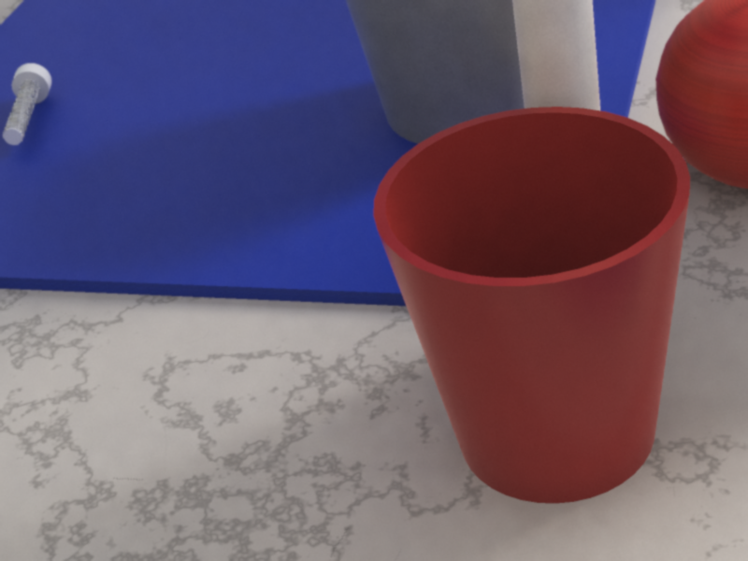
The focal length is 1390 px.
**Checking: how far is the cup seen at [547, 342] from my camera right now? Report lengths in metres.**
approx. 0.322 m

**If I'm looking through this camera, how far away is the surface at [715, 171]? Report lengths in metres.**
approx. 0.447 m

**Checking: how far is the bolt seen at [27, 94] from my camera right now? Report lengths in metres.**
approx. 0.570 m

**Need to know if the surface at [398, 116] is further from the camera than the surface at [562, 421].**
yep

**Could you estimate how far the surface at [121, 7] is from the camera? Report lengths in metres.**
approx. 0.649 m

